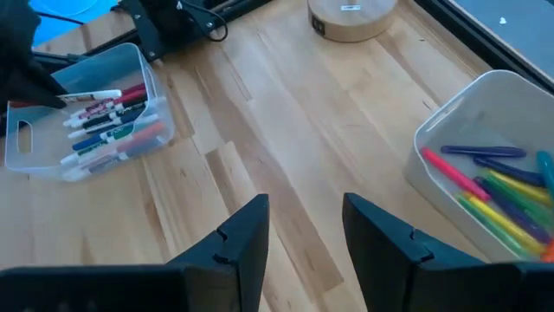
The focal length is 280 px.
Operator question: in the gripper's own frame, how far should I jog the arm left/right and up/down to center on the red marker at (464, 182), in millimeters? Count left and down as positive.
(-197, 84)
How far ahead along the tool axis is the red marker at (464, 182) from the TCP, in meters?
0.191
